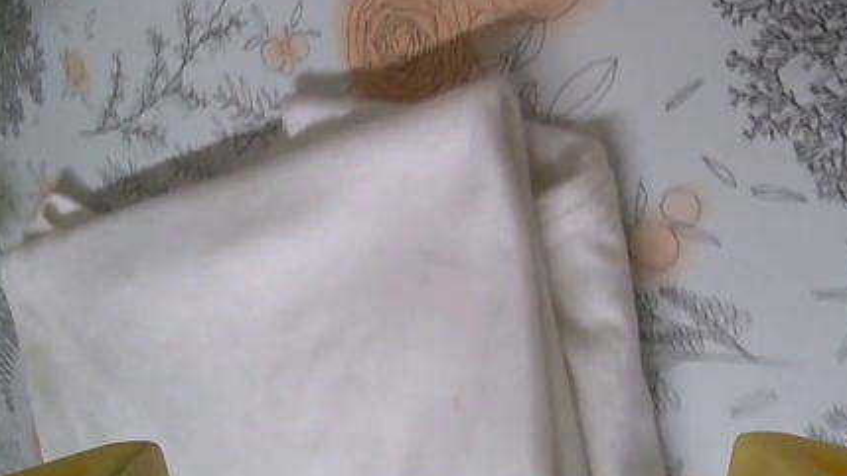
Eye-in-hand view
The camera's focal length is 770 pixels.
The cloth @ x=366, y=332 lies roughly 0.111m from the fingertips.
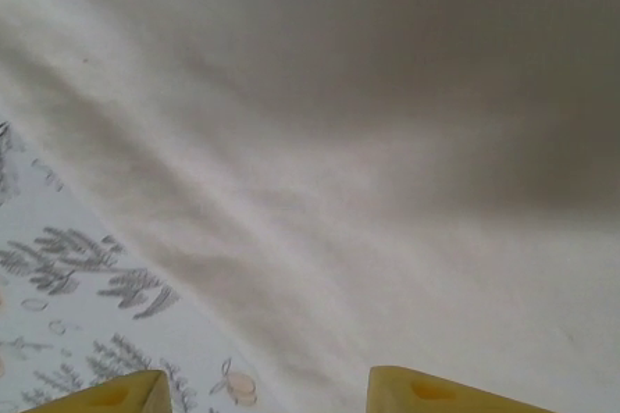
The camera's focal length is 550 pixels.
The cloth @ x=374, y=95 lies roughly 0.062m from the fingertips.
